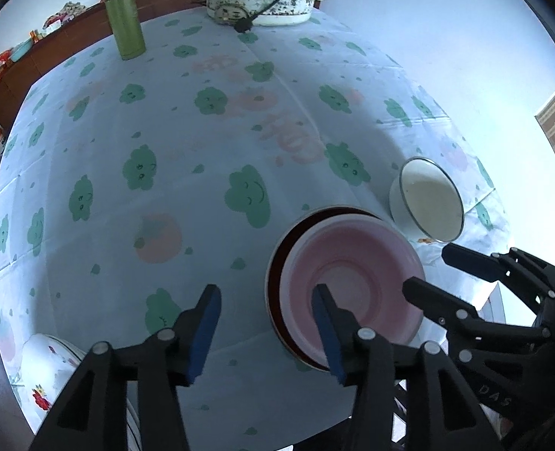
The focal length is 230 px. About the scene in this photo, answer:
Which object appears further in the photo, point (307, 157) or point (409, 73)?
point (409, 73)

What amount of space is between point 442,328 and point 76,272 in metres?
0.443

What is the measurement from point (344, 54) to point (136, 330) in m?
0.587

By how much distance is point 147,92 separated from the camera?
27.8cm

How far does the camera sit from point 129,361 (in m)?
0.060

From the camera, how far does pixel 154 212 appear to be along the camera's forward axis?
0.219m

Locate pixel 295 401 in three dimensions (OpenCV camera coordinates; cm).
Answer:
(2.0, 16.8, 17.3)

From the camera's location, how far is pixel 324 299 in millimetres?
98

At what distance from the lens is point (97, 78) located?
290mm

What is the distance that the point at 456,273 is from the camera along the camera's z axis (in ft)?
0.787

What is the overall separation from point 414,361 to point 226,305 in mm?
169

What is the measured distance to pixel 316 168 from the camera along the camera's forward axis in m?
0.260

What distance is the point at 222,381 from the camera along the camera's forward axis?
6.80 inches

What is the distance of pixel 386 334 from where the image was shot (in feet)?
0.521

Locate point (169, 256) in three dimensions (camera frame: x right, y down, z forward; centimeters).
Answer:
(-10.5, 3.0, 20.6)

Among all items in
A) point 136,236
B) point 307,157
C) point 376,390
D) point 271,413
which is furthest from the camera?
point 307,157

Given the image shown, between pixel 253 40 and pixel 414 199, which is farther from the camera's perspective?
pixel 253 40

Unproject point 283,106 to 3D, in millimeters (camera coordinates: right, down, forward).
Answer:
(10, -163, 289)

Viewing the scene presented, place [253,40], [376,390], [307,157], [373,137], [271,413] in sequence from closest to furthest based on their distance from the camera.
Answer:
[376,390], [271,413], [307,157], [373,137], [253,40]

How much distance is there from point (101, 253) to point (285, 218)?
0.204 metres

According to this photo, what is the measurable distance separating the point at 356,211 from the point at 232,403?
20.7cm

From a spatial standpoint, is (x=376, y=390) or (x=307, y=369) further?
(x=307, y=369)

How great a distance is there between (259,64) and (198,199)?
26.9 centimetres
